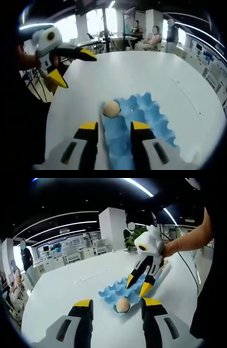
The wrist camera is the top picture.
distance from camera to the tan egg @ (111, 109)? About 15.3 centimeters.
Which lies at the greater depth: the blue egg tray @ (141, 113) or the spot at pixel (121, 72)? The spot at pixel (121, 72).
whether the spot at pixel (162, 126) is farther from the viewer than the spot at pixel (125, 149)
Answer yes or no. Yes.
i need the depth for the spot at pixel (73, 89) About 27.7 centimeters.
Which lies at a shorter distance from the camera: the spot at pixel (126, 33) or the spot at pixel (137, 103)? The spot at pixel (137, 103).
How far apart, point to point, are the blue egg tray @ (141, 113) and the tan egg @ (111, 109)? About 7.2 centimeters.
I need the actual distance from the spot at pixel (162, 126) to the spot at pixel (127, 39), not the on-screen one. About 204.0 centimeters.
